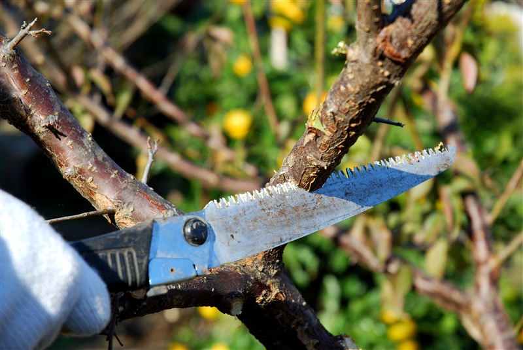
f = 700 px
Q1. From the image, estimate how long the saw blade really is. I need it in mm.
A1. 169

Q2. The pruning saw width? I need it in mm.
A2. 38

Q3. In this picture, how far from the camera is the pruning saw? I need it in mm.
A3. 463

